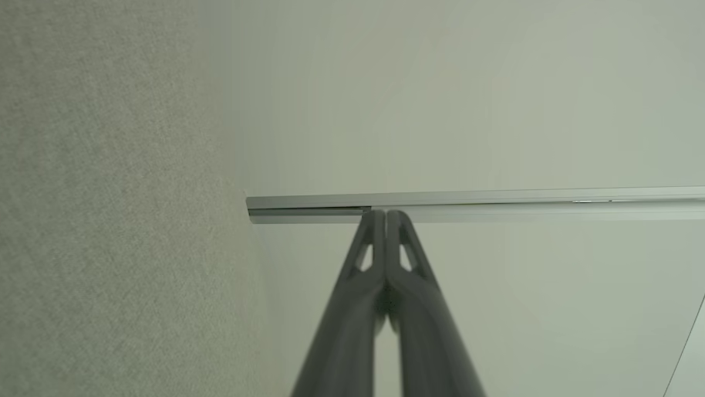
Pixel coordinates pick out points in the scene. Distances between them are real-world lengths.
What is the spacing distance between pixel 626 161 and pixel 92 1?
81.1 centimetres

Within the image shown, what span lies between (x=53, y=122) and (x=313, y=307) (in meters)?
0.750

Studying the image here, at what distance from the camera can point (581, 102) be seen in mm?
634

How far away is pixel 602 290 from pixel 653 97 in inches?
16.92

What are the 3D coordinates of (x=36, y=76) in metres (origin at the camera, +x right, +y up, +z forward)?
(-0.143, 0.056, 0.183)

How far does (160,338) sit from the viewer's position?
0.864ft

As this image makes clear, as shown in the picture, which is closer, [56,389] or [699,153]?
[56,389]

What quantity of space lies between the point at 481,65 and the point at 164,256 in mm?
565

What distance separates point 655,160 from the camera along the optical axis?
66.4 cm

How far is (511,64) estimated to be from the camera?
620 mm

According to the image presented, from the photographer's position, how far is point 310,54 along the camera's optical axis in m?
0.649

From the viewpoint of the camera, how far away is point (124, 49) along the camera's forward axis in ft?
0.800

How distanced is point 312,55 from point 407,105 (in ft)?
0.605

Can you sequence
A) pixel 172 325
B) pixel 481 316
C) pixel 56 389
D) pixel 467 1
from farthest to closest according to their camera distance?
pixel 481 316, pixel 467 1, pixel 172 325, pixel 56 389

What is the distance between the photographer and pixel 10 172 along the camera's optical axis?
170 mm

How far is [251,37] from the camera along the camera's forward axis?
25.46 inches

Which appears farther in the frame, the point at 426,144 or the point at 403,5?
the point at 426,144

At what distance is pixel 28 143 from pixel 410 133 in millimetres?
578

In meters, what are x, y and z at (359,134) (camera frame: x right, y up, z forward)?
(0.016, 0.120, 0.700)

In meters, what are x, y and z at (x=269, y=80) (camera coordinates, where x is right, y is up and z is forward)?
(-0.141, 0.206, 0.674)

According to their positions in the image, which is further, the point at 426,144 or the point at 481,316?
the point at 481,316

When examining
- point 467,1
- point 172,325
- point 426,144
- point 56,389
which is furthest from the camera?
point 426,144

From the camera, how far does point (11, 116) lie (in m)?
0.171
